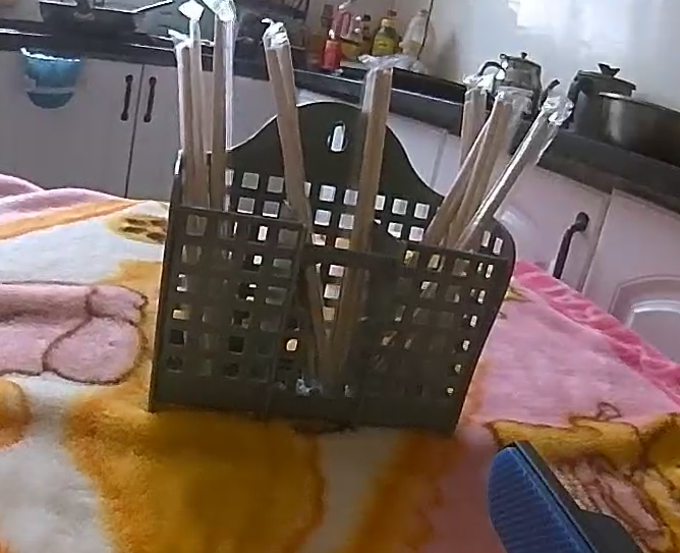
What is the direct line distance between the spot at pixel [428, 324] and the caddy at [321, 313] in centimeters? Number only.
5.7
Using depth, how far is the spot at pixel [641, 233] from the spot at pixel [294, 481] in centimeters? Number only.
56.1
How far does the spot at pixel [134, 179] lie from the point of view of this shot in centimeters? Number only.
166.2
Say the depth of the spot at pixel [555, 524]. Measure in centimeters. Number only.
9.2
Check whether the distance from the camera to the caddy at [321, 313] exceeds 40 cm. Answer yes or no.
no
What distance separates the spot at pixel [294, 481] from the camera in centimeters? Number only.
27.6
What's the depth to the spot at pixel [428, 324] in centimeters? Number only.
32.2
